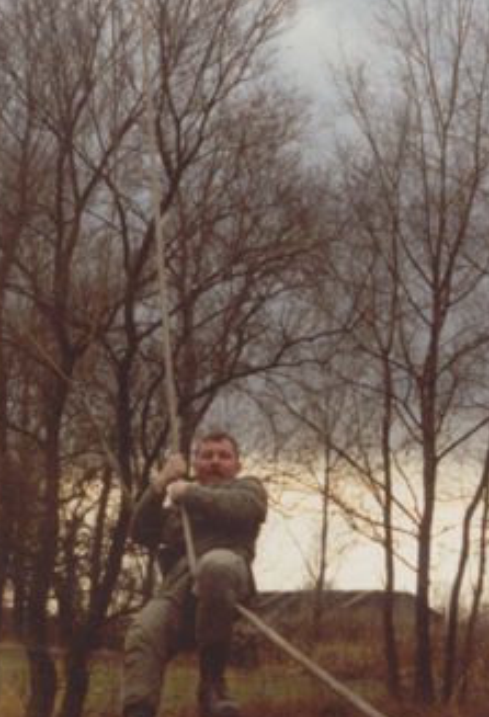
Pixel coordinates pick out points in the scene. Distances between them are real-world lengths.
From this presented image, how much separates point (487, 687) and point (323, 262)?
964 centimetres

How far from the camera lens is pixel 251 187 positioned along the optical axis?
21730 millimetres

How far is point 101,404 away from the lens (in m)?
23.5

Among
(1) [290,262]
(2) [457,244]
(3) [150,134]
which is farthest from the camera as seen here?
(2) [457,244]

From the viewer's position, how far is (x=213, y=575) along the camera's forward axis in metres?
5.58

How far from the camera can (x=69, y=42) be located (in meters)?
21.7

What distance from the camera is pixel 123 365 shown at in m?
17.6

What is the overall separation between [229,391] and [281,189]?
3217mm

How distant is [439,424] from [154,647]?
2006 centimetres

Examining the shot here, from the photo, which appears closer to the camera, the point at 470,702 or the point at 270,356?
the point at 270,356

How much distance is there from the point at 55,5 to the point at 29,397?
6.57m

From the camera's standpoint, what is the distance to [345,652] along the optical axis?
3114 centimetres

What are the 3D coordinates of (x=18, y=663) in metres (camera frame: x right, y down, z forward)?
(-5.36, 7.23, 35.42)

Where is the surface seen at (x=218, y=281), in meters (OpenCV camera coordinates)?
(-0.37, -1.06, 21.11)

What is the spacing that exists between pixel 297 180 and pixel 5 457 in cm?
719

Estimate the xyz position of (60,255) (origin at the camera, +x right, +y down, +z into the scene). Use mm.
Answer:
(-2614, -1458, 21586)

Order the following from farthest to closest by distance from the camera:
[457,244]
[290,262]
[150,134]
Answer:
[457,244]
[290,262]
[150,134]

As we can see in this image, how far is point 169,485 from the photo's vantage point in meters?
5.68

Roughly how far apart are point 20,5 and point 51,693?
9.86 m

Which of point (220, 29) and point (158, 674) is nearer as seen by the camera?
point (158, 674)

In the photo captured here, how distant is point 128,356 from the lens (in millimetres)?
17588

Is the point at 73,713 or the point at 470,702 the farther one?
the point at 470,702

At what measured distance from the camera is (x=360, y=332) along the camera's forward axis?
2532 centimetres
